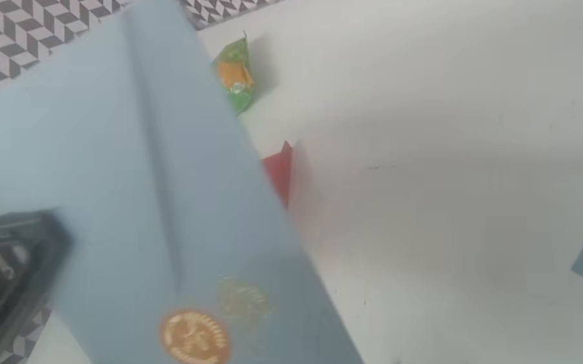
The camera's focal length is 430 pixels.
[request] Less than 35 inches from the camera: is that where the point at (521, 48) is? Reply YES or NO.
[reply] YES.
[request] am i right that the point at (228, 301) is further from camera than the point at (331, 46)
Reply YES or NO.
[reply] NO.
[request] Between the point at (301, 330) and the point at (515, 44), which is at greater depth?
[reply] point at (515, 44)
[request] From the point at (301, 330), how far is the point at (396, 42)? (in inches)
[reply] 15
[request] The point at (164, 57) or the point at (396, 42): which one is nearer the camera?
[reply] point at (164, 57)
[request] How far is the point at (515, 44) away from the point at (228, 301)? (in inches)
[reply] 13
